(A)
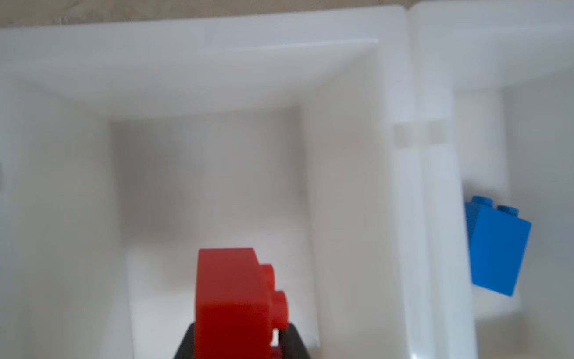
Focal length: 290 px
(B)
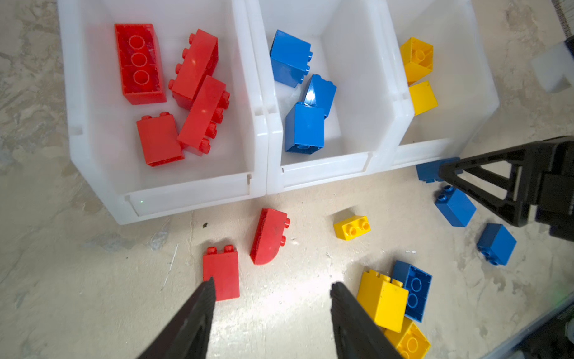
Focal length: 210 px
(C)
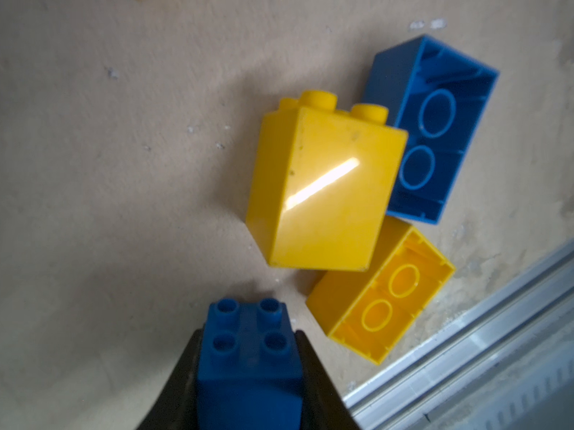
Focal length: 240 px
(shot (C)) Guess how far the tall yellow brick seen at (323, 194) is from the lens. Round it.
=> About 6 centimeters.
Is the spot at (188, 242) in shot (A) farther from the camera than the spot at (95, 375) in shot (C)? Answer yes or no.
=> Yes.
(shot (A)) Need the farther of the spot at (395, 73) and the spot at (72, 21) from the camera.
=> The spot at (72, 21).
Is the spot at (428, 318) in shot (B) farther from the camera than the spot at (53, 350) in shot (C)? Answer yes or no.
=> Yes.
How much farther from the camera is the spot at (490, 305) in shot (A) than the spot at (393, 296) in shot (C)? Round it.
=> 9 centimeters.
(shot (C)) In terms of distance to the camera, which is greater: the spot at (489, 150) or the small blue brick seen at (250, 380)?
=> The spot at (489, 150).
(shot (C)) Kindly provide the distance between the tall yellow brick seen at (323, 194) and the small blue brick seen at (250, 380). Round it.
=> About 5 centimeters.
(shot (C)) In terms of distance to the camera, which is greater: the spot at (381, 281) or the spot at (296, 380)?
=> The spot at (381, 281).
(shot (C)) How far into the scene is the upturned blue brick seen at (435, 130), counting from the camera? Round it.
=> About 8 centimeters.
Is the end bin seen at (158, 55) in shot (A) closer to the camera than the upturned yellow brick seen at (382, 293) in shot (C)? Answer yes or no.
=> Yes.
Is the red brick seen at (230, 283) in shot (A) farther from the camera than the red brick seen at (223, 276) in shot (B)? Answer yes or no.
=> No.
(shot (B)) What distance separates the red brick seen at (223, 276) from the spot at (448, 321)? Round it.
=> About 28 centimeters.
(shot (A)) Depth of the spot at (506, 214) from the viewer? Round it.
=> About 17 centimeters.
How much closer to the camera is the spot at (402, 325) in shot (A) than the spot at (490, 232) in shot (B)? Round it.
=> 20 centimeters.
